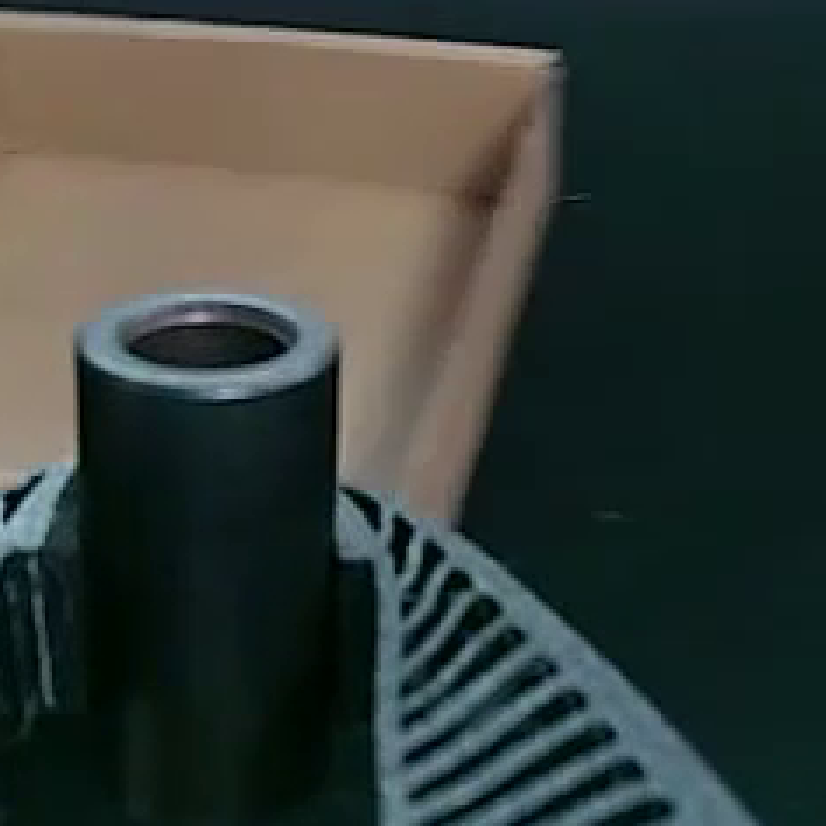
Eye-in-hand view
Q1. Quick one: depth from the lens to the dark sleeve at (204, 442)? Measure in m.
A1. The camera is 0.111 m from the dark sleeve at (204, 442).

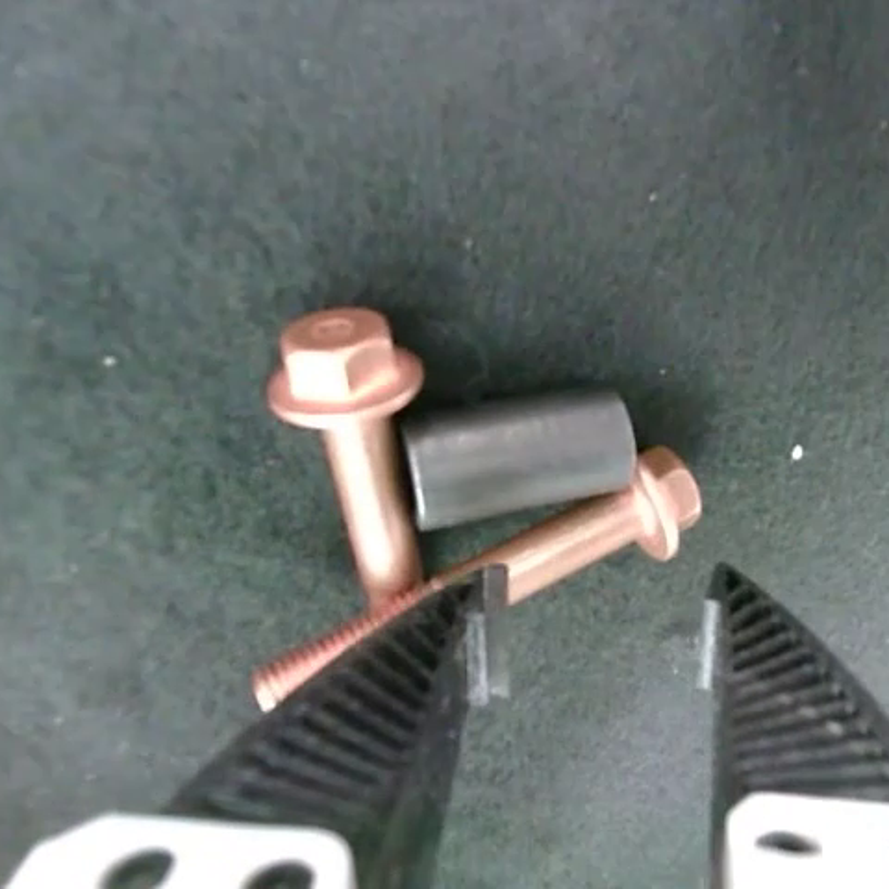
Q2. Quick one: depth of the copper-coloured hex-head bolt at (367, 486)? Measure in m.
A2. The camera is 0.133 m from the copper-coloured hex-head bolt at (367, 486).

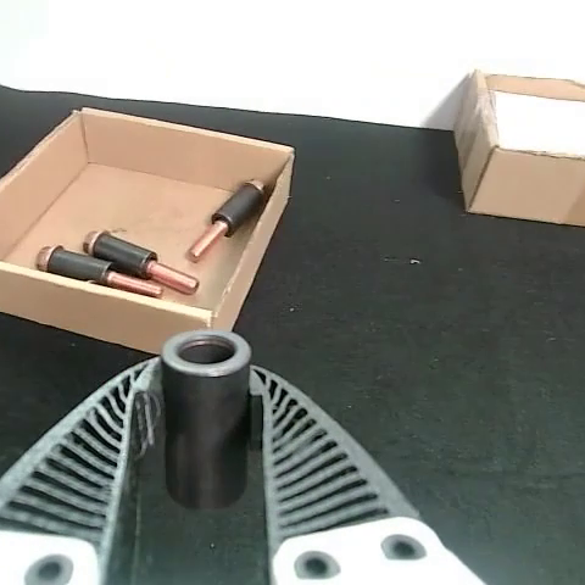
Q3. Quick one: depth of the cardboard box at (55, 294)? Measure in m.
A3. The camera is 0.286 m from the cardboard box at (55, 294).

